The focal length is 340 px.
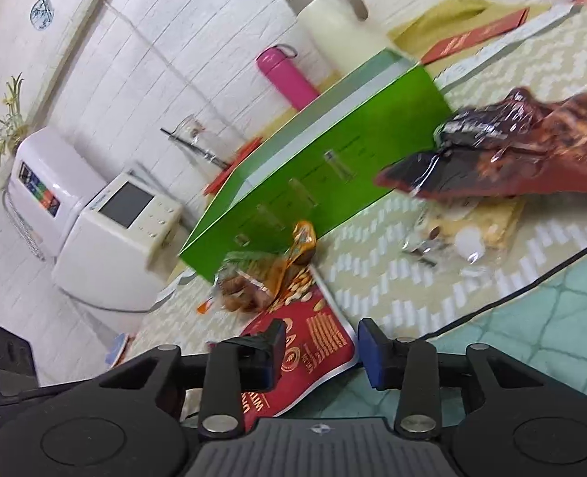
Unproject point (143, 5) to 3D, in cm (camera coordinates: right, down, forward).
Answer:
(-38.8, -57.7, 63.1)

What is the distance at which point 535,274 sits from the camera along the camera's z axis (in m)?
0.11

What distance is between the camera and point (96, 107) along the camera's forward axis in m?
0.81

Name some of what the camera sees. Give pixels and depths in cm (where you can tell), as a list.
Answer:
- clear cookie packet (465, 234)
- white appliance (117, 229): 75.1 cm
- dark red snack bag (546, 152): 11.7 cm
- red envelope (479, 39): 36.0 cm

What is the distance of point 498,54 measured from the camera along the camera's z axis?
281 millimetres

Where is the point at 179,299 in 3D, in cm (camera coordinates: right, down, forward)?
(-18.1, 9.4, 50.6)

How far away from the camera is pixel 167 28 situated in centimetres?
66.7

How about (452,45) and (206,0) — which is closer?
(452,45)

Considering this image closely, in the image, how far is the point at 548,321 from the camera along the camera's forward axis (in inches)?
3.75

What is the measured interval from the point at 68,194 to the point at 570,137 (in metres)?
0.96

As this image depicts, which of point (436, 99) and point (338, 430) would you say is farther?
point (436, 99)

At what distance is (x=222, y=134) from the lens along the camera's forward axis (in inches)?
32.15

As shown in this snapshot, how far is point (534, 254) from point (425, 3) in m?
0.69

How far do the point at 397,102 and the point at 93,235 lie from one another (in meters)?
0.80

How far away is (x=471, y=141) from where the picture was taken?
0.15 m

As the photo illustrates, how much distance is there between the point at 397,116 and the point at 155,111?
773mm

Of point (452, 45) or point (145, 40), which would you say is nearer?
point (452, 45)

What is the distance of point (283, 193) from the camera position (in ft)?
0.87
